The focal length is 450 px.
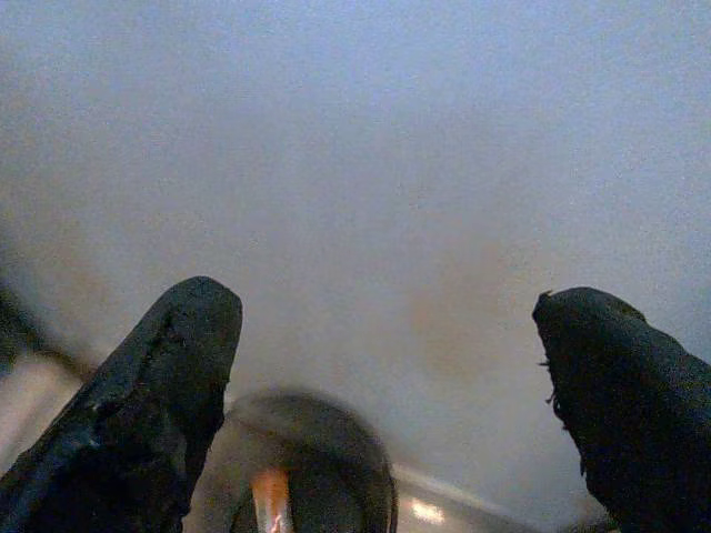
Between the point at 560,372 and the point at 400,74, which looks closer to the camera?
the point at 560,372

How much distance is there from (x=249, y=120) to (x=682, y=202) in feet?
0.803

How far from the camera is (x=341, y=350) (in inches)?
18.04

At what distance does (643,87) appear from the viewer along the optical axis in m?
0.191

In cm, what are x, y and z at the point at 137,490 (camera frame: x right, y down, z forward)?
(-3.0, 3.1, 6.1)

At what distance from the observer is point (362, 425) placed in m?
0.564

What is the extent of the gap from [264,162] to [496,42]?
0.548 ft

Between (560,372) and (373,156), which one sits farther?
(373,156)

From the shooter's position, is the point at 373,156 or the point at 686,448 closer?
the point at 686,448

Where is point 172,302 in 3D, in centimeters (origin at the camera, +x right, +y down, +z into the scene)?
(-3.4, 0.8, 8.4)

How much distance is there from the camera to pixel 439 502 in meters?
0.651

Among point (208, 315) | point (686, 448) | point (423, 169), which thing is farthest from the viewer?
point (423, 169)

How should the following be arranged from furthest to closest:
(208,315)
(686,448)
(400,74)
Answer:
(400,74) → (208,315) → (686,448)

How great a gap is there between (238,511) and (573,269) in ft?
1.962

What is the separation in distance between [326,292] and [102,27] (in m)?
0.245

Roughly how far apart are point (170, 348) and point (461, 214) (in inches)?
9.04

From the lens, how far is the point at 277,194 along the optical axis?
1.069 feet

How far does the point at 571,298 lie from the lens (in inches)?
3.69

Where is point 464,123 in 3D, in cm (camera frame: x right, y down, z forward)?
(5.7, -7.2, 23.4)

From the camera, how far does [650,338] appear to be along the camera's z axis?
2.92 inches

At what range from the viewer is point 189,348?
0.076 meters

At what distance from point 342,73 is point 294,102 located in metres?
0.038

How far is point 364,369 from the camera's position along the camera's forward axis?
46.8 centimetres
